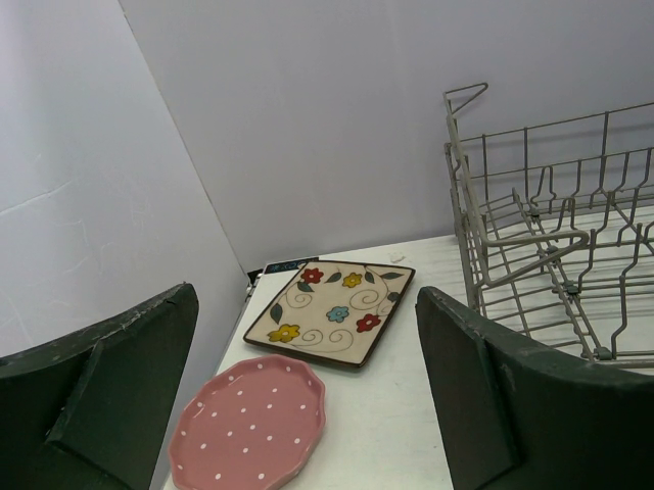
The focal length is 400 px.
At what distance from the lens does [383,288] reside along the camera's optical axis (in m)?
0.626

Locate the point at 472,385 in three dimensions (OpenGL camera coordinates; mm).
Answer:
(36, -32, -95)

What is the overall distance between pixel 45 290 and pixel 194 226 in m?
0.308

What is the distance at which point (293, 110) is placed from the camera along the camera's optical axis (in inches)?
25.71

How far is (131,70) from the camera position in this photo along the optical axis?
0.591 meters

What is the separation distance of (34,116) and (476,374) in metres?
0.500

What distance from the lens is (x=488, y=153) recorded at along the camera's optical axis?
2.110 ft

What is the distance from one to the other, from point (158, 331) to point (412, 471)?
36.3cm

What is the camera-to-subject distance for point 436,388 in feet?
0.409

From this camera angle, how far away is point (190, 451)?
472 millimetres

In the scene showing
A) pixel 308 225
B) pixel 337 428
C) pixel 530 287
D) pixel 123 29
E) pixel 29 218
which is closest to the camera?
pixel 29 218

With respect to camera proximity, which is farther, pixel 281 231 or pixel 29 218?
pixel 281 231

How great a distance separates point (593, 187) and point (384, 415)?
503 millimetres

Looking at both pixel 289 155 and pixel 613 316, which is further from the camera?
pixel 289 155

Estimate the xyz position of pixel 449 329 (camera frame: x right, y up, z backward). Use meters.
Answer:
(0.036, -0.022, -0.112)

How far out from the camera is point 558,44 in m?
0.549

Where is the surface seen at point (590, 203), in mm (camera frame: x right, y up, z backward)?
(425, 71, -624)

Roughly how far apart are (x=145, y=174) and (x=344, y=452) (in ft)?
1.503

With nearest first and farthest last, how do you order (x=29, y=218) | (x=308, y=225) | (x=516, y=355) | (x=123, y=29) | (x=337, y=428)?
(x=516, y=355) < (x=29, y=218) < (x=337, y=428) < (x=123, y=29) < (x=308, y=225)

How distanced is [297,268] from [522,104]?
0.464 m

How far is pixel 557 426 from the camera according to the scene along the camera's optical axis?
0.061 meters

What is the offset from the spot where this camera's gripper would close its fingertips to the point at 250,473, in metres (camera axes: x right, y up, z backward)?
(-0.068, -0.224, -0.278)

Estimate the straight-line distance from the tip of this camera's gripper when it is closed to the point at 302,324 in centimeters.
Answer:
47.3

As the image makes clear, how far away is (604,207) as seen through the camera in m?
0.623

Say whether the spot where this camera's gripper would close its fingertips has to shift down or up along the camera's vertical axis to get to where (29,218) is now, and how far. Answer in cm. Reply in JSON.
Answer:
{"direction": "up", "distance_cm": 4.7}

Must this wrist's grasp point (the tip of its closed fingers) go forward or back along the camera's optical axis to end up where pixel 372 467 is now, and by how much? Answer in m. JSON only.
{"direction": "forward", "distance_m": 0.255}

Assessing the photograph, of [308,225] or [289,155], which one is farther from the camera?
[308,225]
